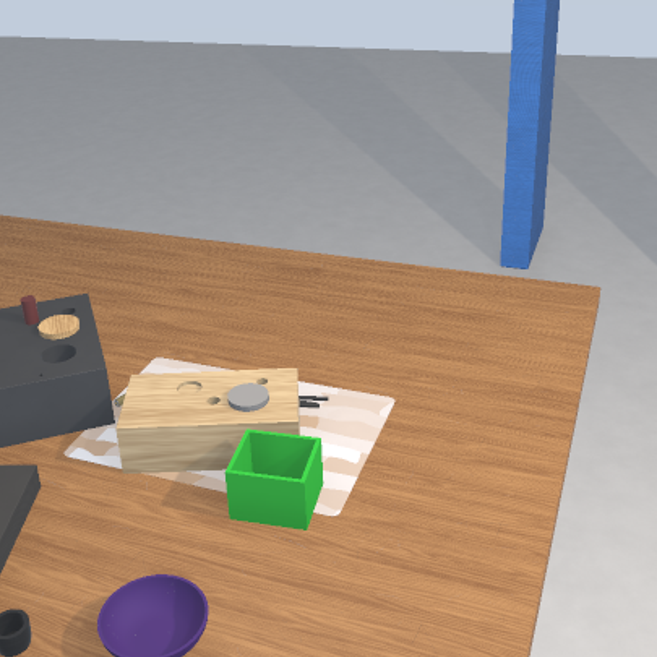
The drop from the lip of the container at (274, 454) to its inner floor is 55 mm.
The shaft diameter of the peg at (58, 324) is 50 mm.
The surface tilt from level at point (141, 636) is 0 degrees.
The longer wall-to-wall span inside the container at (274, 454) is 72 mm.
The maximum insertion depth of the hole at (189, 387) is 5 mm.
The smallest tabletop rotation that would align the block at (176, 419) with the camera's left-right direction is 2 degrees.
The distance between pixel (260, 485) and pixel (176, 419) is 137 mm.
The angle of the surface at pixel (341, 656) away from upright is 90 degrees.
